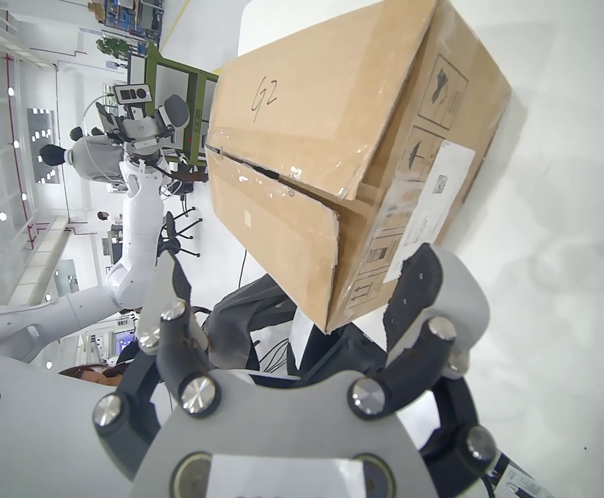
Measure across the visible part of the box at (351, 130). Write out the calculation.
Physical size ≈ 26.3 cm
Edges: (274, 42), (442, 234)
Apparent size = √((442 - 274)² + (234 - 42)²) = 255 px
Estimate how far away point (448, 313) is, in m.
0.073
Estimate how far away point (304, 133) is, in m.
0.172
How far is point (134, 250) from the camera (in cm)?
55.3
